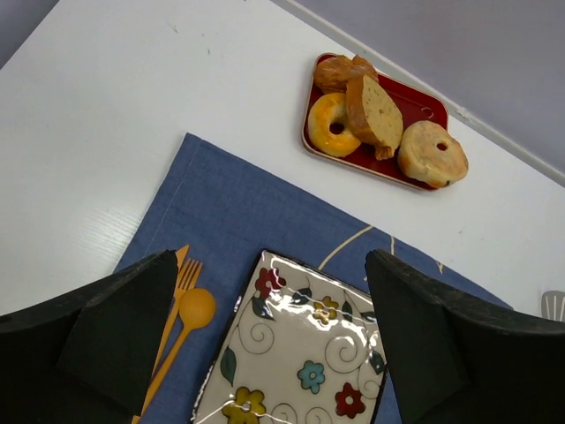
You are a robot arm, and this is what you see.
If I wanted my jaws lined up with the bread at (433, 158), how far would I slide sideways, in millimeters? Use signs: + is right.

217

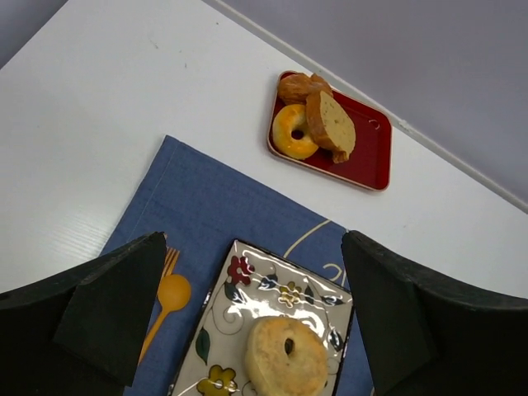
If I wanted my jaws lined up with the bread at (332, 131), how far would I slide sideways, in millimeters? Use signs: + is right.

112

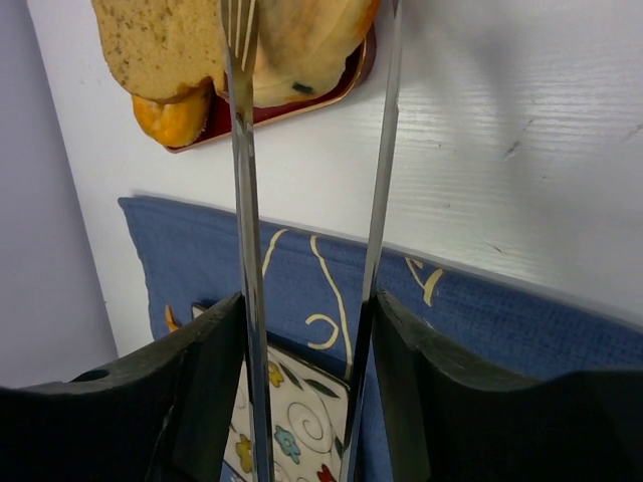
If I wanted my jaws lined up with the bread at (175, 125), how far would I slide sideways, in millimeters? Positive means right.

-108

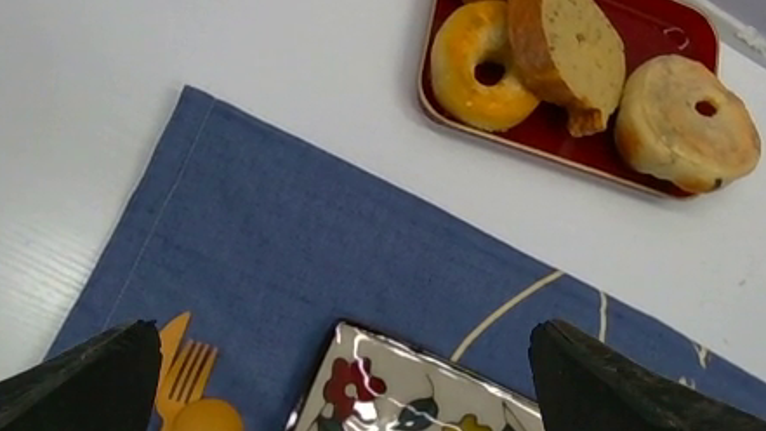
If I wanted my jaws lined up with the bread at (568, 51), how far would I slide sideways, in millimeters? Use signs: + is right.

138

